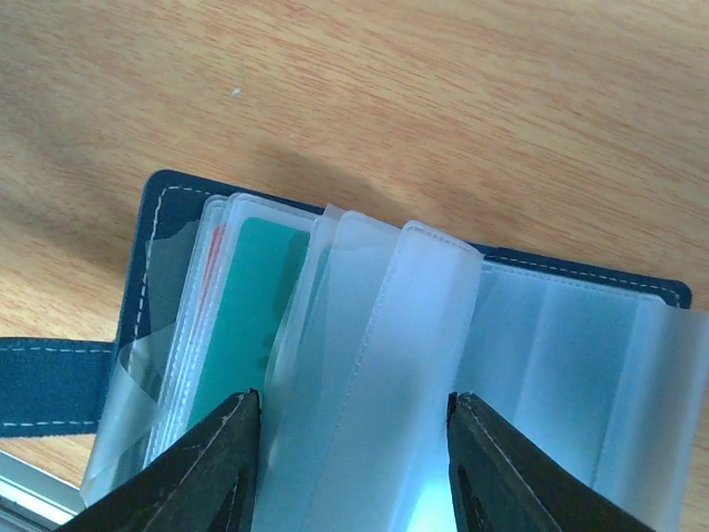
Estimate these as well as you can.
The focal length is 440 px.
Between saying the red-edged card at x=213, y=249 is on the photo's right and saying it is on the photo's left, which is the mistake, the second or the first?
=> the first
Would the test x > width / 2 evaluate to true for the red-edged card at x=213, y=249?
=> no
